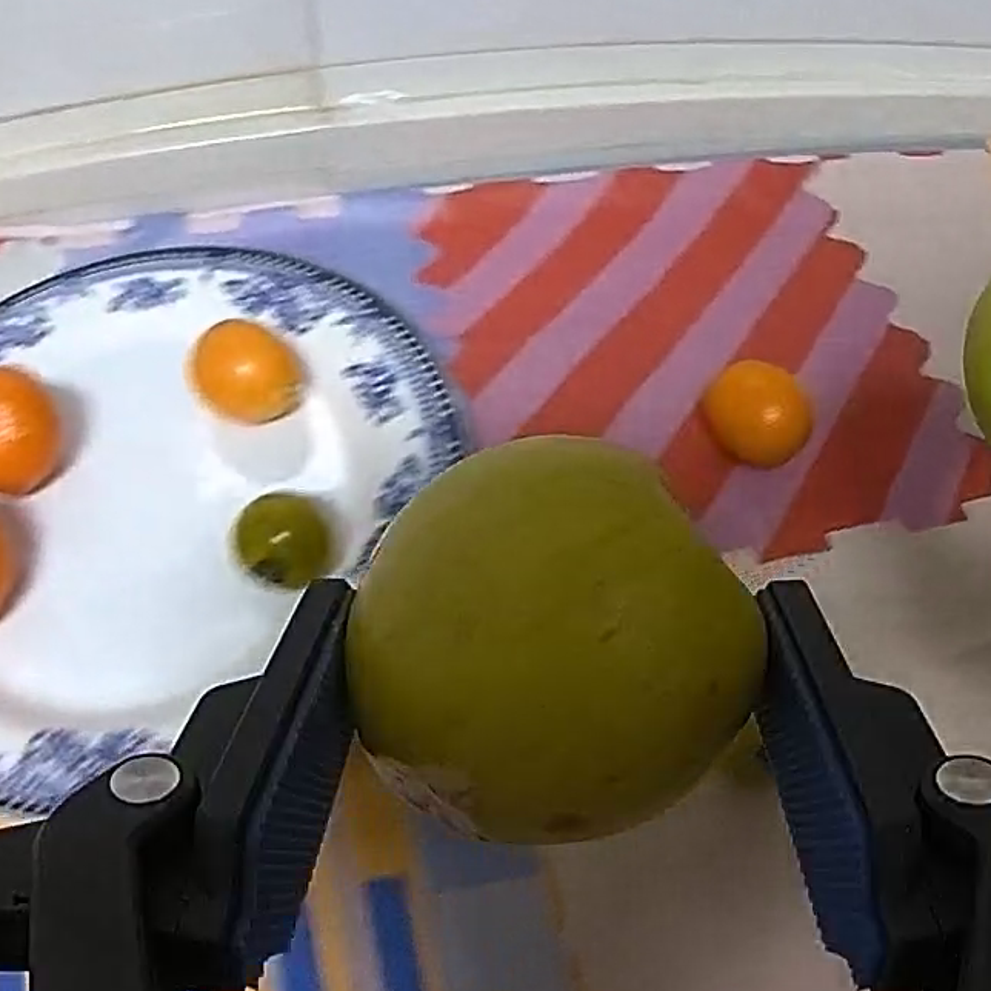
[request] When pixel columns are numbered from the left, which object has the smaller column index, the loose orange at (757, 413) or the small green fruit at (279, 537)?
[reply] the small green fruit
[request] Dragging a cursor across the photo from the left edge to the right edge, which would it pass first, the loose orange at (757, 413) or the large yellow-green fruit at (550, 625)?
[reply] the large yellow-green fruit
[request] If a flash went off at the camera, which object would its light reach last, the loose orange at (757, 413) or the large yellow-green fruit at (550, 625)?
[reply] the loose orange
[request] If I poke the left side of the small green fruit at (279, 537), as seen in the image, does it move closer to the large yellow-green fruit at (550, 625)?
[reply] yes
